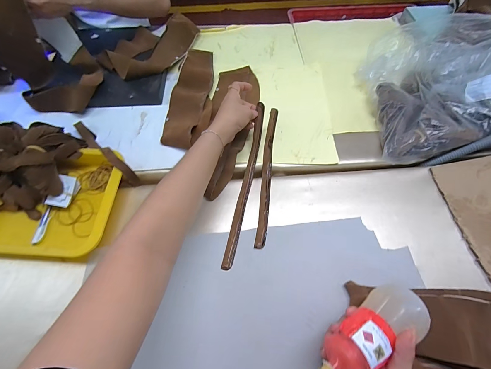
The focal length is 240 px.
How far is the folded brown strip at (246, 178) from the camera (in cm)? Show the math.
Endpoints: (263, 103), (225, 270)
Physical span ≈ 31.8 cm
Span in the image = √((263 − 225)² + (270 − 103)²) = 171 px
Distance from the camera = focal length × physical span / span in the image = 240 × 31.8 / 171 = 44.6 cm
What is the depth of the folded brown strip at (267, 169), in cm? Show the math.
Endpoints: (273, 107), (259, 249)
Physical span ≈ 28.5 cm
Span in the image = √((273 − 259)² + (249 − 107)²) = 143 px
Distance from the camera = focal length × physical span / span in the image = 240 × 28.5 / 143 = 47.8 cm
